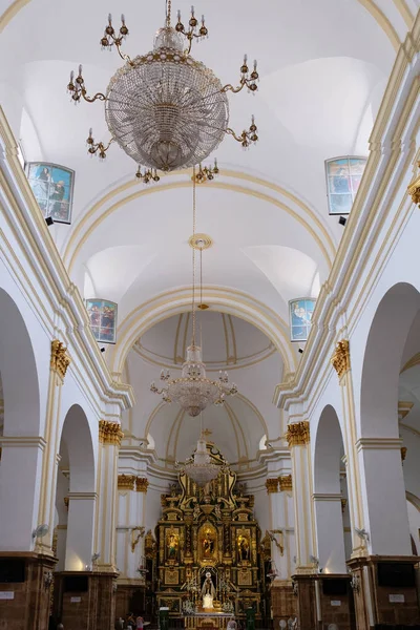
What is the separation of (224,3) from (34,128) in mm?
3912

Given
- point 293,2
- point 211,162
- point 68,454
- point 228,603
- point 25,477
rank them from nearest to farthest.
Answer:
1. point 293,2
2. point 25,477
3. point 211,162
4. point 68,454
5. point 228,603

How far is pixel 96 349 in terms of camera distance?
51.7ft

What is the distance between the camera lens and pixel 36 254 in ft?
36.5

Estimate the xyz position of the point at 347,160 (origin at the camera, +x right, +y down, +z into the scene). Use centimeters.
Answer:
(238, -269, 1211)

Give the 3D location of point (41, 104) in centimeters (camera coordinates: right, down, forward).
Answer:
(-272, -340, 1124)

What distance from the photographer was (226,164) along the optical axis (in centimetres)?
1377

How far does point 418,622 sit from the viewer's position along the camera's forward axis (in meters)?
9.92

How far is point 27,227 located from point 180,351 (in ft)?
51.7

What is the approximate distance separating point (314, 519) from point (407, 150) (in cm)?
1031

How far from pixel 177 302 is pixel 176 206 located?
190 inches

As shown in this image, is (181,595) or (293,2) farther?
(181,595)

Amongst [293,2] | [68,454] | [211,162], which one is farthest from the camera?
[68,454]

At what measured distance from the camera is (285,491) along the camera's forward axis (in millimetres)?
23641

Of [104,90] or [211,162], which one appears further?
[211,162]

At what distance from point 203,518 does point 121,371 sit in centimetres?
1081

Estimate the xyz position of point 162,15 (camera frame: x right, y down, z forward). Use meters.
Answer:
(-0.67, -4.21, 9.78)

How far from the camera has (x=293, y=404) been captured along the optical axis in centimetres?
1847

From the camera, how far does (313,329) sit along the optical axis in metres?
14.9

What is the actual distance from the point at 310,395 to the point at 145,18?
10214 millimetres

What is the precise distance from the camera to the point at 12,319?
10672 millimetres

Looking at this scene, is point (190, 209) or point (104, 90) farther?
point (190, 209)

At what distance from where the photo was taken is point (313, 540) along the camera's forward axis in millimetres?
16328
